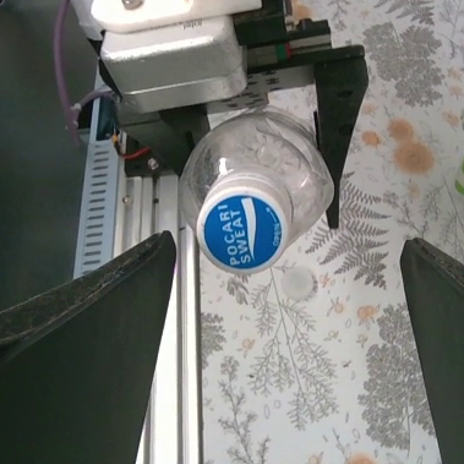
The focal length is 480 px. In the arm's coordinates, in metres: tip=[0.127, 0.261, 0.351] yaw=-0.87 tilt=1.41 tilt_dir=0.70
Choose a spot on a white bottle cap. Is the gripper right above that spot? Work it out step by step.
White bottle cap: pixel (245, 217)
Where the gripper would land: (286, 248)
Gap right in the image ≈ -0.013 m
Gap up in the image ≈ 0.008 m
Image right, in the arm's axes = (cos(yaw), sin(yaw)) = (cos(-0.87), sin(-0.87)) = (0.645, -0.764)
Image up, in the arm's axes = (-sin(yaw), cos(yaw)) = (0.764, 0.645)
Move = gap right × image right + gap up × image up = -0.013 × (0.645, -0.764) + 0.008 × (0.764, 0.645) = (-0.002, 0.015) m
Target = tip + move = (0.127, 0.261) + (-0.002, 0.015) = (0.125, 0.276) m
Length of the move = √((-0.002)² + 0.015²) = 0.015 m
Lined up (within 0.02 m)? 0.015 < 0.02, so yes
